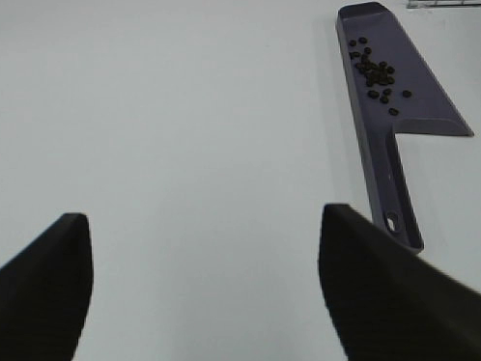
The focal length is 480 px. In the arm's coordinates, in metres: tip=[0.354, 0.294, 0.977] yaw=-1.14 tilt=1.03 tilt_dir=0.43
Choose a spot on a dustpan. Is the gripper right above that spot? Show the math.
Dustpan: at (415, 104)
Where the gripper would land: below the image
Error right in the image ≈ 0.217 m
Error up in the image ≈ 0.250 m
Image right, in the arm's axes = (cos(yaw), sin(yaw)) = (cos(-1.14), sin(-1.14)) = (0.418, -0.909)
Image up, in the arm's axes = (-sin(yaw), cos(yaw)) = (0.909, 0.418)
Move = error right × image right + error up × image up = 0.217 × (0.418, -0.909) + 0.250 × (0.909, 0.418) = (0.318, -0.093) m
New position = tip + move = (0.354, 0.294) + (0.318, -0.093) = (0.672, 0.201) m
Length of the move = √(0.318² + (-0.093)²) = 0.331 m
Lined up (within 0.02 m)? 0.331 ≥ 0.02, so no
